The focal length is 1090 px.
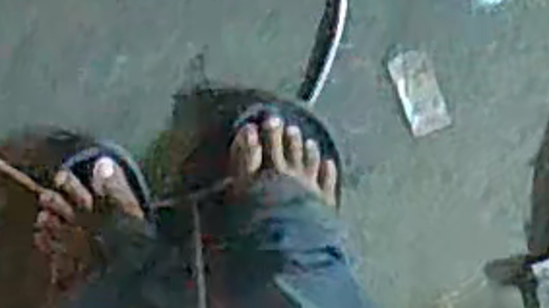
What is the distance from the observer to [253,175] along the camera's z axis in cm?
103.3

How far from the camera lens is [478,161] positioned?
3.581ft

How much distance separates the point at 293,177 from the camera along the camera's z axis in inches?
40.50

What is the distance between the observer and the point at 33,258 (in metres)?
1.04

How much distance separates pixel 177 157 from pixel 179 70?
8.4cm

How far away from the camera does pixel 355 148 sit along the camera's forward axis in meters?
1.06

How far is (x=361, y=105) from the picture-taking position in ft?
3.46

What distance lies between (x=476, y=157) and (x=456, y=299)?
145 mm

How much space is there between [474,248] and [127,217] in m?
0.35

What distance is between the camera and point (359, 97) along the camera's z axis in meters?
1.05

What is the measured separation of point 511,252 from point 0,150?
51.4 centimetres

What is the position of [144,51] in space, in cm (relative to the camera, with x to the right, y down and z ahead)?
(-12.4, -9.8, 103.2)

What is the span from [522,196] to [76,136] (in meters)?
0.44

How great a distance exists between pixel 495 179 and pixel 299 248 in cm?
21.8

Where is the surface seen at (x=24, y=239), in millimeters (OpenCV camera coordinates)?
(-242, 83, 1043)

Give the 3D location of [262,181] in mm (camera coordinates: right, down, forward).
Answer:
(-11, 25, 1030)

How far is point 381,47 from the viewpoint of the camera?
104.8 centimetres

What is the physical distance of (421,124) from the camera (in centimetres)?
107.1
